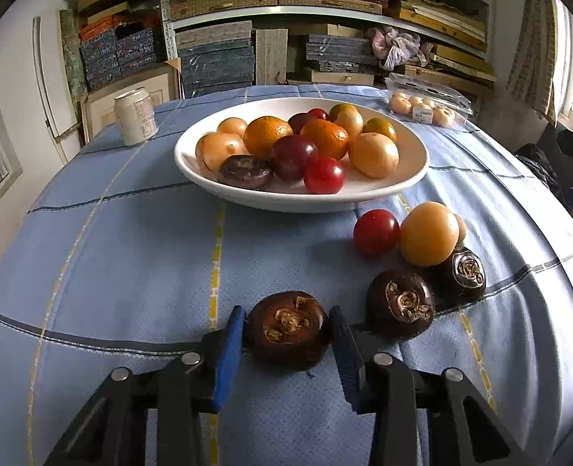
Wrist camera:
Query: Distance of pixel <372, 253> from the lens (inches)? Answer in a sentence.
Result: From where the picture was taken, pixel <372, 253> is about 5.9 inches away.
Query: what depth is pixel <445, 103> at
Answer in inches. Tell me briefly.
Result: Measured from the camera, pixel <445, 103> is 14.6 inches away.
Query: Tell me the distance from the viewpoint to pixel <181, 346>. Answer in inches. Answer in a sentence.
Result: Relative to the camera, pixel <181, 346> sits at a depth of 4.7 inches.
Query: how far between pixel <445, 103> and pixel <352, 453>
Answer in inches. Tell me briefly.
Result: The 3D distance between pixel <445, 103> and pixel <352, 453> comes to 21.7 inches.
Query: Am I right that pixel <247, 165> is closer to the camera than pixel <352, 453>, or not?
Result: no
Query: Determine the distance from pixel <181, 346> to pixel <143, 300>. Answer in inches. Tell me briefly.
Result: Pixel <181, 346> and pixel <143, 300> are 1.8 inches apart.
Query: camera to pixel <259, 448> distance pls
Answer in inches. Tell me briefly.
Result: The photo places pixel <259, 448> at a depth of 3.2 inches.
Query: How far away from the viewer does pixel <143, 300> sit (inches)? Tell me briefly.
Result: The scene depth at pixel <143, 300> is 5.5 inches.
